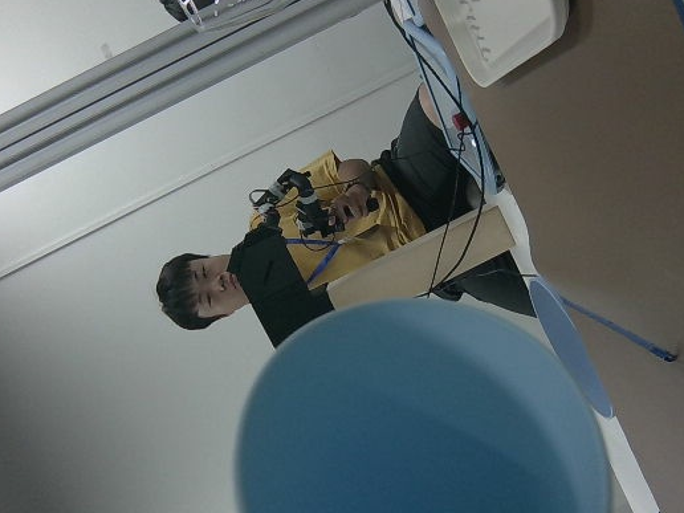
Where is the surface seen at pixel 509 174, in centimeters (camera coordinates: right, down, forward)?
(17.1, -8.4, 62.0)

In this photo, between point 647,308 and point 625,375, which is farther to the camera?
point 625,375

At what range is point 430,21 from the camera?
0.618m

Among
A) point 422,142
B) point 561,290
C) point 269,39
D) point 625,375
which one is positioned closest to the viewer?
point 625,375

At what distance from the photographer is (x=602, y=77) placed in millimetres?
336

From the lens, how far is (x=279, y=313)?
1.258m

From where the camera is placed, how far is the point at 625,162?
0.359 m

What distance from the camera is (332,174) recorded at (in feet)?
5.476

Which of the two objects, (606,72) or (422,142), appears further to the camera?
(422,142)

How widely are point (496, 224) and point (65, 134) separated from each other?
849 mm

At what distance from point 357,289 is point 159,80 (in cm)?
73.4

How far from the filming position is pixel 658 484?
651 mm

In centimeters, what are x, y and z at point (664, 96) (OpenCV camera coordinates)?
(15.4, -7.6, 28.6)

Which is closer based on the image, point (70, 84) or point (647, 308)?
point (647, 308)

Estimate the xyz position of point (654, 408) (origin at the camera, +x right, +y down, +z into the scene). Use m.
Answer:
(0.276, 0.135, 0.535)

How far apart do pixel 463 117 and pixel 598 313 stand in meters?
0.513

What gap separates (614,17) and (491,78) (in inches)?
7.65

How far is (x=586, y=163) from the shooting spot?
1.361ft

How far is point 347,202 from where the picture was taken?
1.441 metres

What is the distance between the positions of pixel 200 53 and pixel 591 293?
1.432ft

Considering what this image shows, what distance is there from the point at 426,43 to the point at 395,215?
0.667 m

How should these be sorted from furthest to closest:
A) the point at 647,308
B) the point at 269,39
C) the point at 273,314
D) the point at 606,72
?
the point at 273,314 → the point at 269,39 → the point at 647,308 → the point at 606,72

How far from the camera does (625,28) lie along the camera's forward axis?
0.955ft
